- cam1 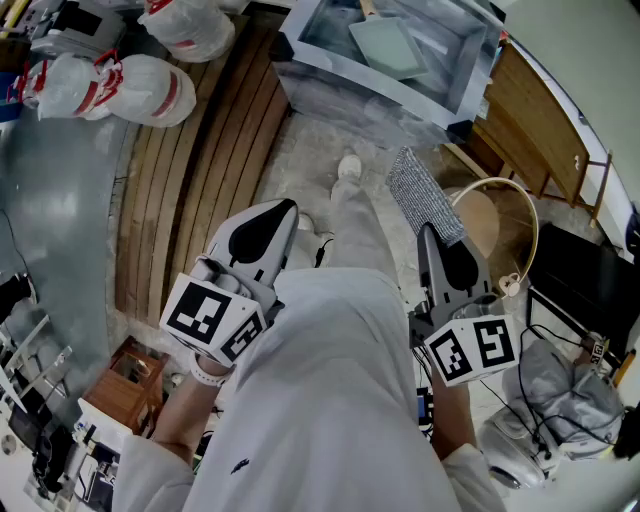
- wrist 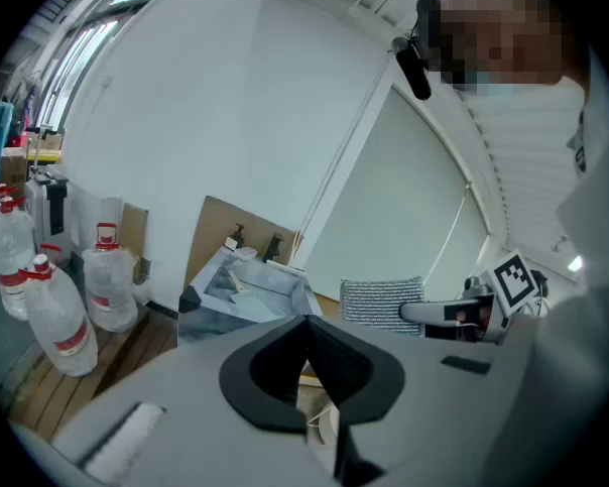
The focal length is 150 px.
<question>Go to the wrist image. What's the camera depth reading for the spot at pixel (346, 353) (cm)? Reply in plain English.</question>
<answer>About 6.6 centimetres.</answer>
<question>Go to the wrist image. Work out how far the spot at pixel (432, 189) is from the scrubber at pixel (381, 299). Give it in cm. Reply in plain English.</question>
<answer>I get 165.2 centimetres.</answer>
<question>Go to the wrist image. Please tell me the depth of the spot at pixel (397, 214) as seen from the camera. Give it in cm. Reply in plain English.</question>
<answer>The depth is 118.4 centimetres.</answer>
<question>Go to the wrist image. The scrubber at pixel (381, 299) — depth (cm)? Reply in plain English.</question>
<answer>It's about 21.1 centimetres away.</answer>
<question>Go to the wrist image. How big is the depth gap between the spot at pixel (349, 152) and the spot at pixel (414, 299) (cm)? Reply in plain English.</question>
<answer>65.3 centimetres, approximately.</answer>
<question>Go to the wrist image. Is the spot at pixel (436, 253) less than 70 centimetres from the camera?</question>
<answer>no</answer>
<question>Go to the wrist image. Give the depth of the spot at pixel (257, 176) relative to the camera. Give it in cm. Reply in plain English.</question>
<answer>The spot at pixel (257, 176) sits about 78.5 centimetres away.</answer>
